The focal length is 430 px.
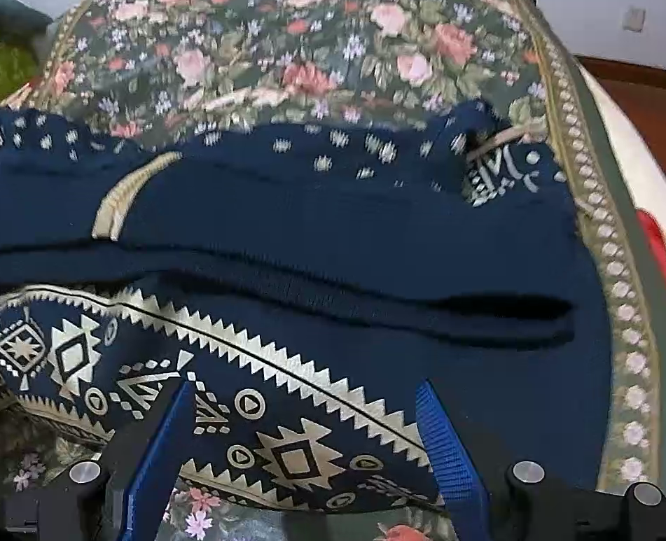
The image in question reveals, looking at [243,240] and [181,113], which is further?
[181,113]

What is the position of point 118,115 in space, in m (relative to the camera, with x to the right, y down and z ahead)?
(-0.268, -0.198, 0.474)

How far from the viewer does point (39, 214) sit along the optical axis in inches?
7.34

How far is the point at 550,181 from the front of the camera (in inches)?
9.40

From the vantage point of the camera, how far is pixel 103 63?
1.518 ft

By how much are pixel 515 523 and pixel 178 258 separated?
14.7 centimetres

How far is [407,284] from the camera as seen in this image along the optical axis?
165 mm

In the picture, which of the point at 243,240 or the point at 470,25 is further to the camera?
the point at 470,25

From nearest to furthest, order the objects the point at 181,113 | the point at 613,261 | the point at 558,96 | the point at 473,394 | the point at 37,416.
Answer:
the point at 473,394 < the point at 37,416 < the point at 613,261 < the point at 558,96 < the point at 181,113

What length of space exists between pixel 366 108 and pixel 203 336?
0.750 feet

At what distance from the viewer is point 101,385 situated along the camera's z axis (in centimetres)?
15.9

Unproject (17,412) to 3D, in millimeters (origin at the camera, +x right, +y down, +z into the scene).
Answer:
(-192, 88, 204)

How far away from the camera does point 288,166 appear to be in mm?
227

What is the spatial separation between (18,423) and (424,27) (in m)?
0.491

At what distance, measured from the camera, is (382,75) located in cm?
37.6

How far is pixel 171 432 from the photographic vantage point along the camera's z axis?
0.088 m

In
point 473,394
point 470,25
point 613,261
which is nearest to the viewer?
point 473,394

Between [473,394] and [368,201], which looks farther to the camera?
[368,201]

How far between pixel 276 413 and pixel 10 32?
1.820 metres

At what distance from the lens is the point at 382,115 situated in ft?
1.004

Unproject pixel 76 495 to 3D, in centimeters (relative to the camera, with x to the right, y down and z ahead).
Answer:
(-4.5, 4.0, 6.0)

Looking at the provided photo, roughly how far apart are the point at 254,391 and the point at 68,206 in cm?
12.9

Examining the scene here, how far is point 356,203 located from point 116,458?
5.53 inches
